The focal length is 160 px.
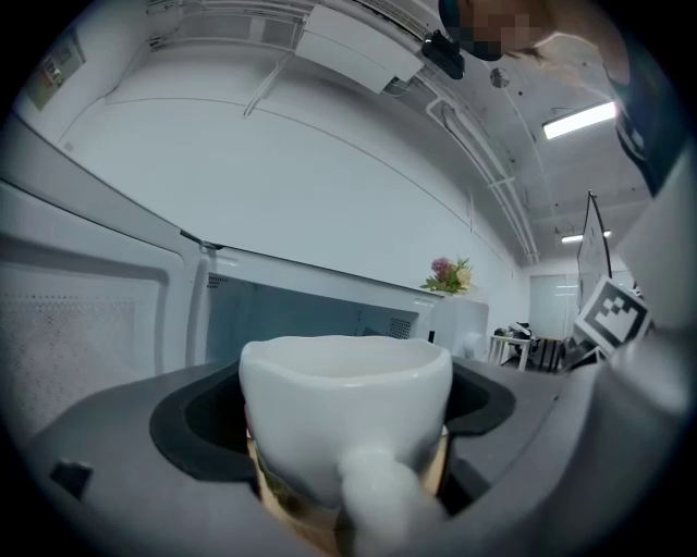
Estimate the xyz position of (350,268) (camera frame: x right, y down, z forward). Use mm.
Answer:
(15, -65, 1041)

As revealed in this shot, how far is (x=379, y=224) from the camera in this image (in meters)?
1.168

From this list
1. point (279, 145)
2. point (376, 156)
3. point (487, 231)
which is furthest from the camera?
point (487, 231)

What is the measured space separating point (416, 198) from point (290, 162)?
3.713 ft

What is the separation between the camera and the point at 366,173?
114.8 centimetres

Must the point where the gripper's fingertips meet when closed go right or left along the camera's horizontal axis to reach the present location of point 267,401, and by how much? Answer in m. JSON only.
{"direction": "left", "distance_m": 0.044}

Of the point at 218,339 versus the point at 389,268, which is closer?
the point at 218,339

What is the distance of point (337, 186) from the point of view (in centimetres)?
102.9

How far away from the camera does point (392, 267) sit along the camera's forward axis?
1.198 metres

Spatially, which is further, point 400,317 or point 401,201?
point 401,201

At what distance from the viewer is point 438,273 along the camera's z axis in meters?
0.477

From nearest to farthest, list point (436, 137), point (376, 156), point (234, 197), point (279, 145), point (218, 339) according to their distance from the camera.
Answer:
point (218, 339), point (234, 197), point (279, 145), point (376, 156), point (436, 137)

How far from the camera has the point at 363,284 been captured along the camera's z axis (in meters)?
0.207

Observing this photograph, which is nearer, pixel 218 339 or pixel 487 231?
pixel 218 339

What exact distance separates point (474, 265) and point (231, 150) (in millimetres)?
2695

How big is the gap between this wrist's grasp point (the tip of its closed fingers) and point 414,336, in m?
0.153

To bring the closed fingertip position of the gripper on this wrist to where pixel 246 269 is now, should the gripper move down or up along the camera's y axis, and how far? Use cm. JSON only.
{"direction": "up", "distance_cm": 6.4}

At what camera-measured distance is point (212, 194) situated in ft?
2.262

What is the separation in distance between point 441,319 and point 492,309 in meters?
2.963

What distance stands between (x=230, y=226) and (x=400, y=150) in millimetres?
1654

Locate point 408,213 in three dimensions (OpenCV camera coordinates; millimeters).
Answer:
(531, -562, 1323)

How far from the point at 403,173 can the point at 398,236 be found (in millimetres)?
676

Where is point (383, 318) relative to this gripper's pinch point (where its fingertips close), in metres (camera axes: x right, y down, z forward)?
(0.065, 0.028, 0.214)

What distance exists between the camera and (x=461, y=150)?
5.751 ft

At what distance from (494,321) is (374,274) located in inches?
105.83

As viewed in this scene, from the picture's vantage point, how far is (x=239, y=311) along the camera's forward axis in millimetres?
344

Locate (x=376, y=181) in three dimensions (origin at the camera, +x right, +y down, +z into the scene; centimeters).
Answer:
(22.7, -77.5, 118.5)
